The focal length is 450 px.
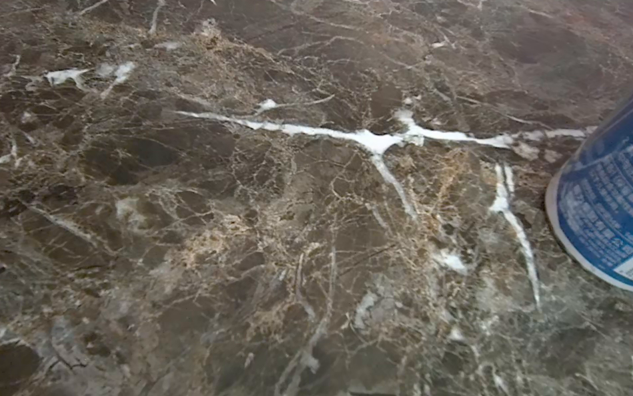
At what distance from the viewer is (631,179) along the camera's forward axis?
18.1 cm

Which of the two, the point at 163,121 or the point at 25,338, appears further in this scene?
the point at 163,121

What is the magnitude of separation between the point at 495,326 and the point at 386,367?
0.05 metres

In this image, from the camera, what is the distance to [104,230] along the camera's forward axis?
0.597ft

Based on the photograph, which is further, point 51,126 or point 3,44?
point 3,44

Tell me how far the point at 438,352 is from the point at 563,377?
5.1 centimetres

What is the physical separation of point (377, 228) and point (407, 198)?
2.3cm

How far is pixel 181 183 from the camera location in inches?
7.91

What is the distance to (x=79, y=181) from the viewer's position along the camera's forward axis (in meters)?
0.19

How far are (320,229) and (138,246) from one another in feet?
0.25

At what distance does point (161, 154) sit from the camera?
0.681ft

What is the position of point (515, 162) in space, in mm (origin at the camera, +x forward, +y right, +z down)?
(241, 104, -17)

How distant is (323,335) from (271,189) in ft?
0.22

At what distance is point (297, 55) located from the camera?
0.26 m

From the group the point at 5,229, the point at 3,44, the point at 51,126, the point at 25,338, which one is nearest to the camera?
the point at 25,338

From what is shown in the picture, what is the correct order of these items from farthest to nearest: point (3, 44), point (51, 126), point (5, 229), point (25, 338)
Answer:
point (3, 44)
point (51, 126)
point (5, 229)
point (25, 338)

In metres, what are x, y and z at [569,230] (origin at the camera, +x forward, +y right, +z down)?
(0.209, 0.114, 0.014)

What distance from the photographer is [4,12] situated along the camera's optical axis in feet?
0.79

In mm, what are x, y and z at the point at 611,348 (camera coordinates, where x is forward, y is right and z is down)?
(192, 122, 58)

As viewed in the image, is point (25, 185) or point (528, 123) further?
point (528, 123)

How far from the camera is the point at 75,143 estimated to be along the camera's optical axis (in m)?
0.20

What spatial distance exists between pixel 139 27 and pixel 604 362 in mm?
275

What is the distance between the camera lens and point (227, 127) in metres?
0.22
